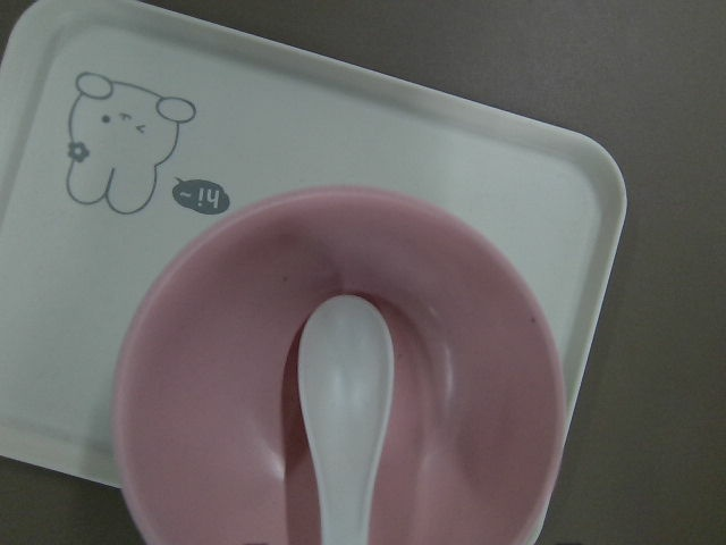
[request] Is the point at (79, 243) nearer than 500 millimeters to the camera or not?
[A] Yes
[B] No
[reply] [A] Yes
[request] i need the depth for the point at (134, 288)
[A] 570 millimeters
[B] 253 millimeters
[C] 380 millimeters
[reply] [B] 253 millimeters
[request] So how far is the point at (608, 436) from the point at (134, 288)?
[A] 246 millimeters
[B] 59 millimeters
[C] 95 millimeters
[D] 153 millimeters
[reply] [A] 246 millimeters
